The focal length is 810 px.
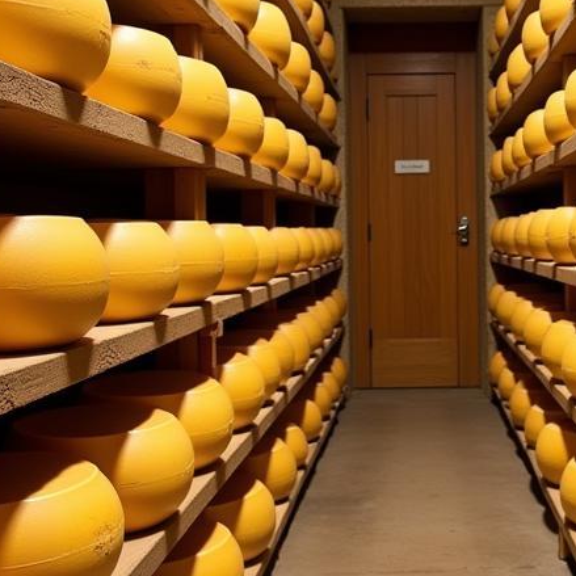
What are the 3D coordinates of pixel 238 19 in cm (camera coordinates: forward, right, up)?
(254, -14, 82)

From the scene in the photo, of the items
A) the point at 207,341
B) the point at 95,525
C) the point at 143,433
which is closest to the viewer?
the point at 95,525

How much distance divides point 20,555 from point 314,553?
192 cm

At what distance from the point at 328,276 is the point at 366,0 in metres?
1.88

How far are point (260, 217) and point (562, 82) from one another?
150 cm

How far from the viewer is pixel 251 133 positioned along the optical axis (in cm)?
244

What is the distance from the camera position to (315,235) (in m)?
3.95

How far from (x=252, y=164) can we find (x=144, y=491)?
141 centimetres

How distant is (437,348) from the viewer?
594 cm

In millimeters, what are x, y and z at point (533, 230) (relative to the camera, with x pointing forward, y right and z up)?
(3224, 1013, 239)

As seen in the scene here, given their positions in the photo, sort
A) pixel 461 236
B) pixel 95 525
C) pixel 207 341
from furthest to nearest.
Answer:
pixel 461 236 > pixel 207 341 > pixel 95 525

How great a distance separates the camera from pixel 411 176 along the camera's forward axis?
5.92 m

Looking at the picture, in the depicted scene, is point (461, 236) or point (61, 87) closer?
point (61, 87)

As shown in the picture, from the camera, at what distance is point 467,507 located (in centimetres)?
332

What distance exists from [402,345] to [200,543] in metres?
4.18

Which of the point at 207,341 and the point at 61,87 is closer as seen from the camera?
the point at 61,87

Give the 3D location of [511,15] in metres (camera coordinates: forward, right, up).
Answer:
(4.46, 1.27, 1.55)

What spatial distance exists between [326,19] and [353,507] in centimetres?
317

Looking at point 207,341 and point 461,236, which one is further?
point 461,236

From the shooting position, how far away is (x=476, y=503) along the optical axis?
11.0 ft

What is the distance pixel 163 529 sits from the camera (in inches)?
64.5

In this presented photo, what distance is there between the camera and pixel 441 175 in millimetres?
5892

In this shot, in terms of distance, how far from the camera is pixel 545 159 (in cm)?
304
